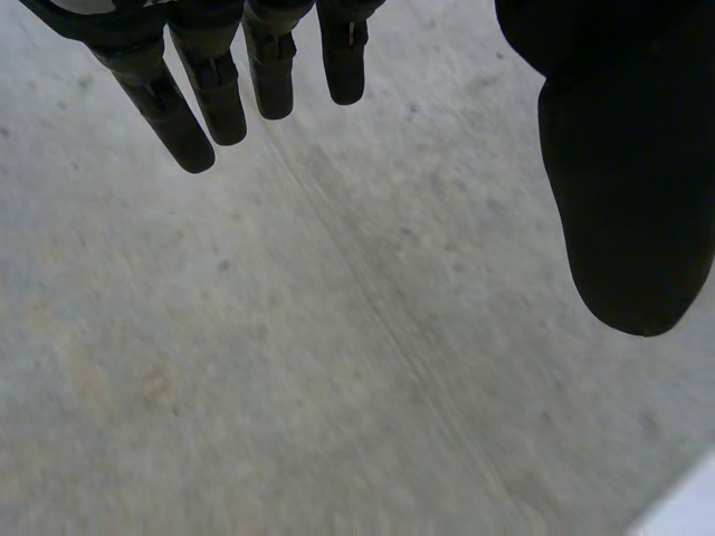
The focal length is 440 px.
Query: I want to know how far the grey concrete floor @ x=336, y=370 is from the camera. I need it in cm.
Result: Maybe 48.3cm.
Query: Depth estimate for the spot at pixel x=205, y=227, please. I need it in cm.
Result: About 50.2cm.
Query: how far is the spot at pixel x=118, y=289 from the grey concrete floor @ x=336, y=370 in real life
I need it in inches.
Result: Just about 9.8in.
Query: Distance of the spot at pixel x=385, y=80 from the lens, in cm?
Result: The depth is 60.4cm.
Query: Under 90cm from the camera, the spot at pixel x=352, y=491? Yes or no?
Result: yes
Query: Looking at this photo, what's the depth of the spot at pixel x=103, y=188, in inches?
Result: Somewhere near 19.4in.
